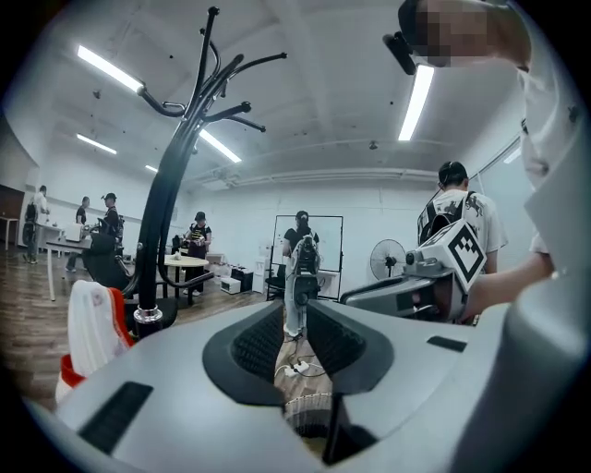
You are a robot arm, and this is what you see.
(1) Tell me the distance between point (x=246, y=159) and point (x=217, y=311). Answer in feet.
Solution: Going straight from point (x=246, y=159) to point (x=217, y=311) covers 9.9 ft.
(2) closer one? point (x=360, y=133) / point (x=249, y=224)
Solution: Of point (x=249, y=224) and point (x=360, y=133), the one nearer the lens is point (x=360, y=133).
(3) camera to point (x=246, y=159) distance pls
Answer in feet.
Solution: Looking through the camera, point (x=246, y=159) is about 9.1 ft away.
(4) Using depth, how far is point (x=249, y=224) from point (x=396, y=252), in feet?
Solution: Point (x=396, y=252) lies at a distance from point (x=249, y=224) of about 11.6 ft.
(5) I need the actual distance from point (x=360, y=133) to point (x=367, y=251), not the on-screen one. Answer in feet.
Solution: In the real scene, point (x=360, y=133) and point (x=367, y=251) are separated by 8.7 ft, point to point.
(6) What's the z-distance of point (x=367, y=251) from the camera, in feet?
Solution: The estimated depth of point (x=367, y=251) from the camera is 8.9 ft.
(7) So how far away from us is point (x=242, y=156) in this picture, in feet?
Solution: The estimated depth of point (x=242, y=156) from the camera is 11.6 ft.
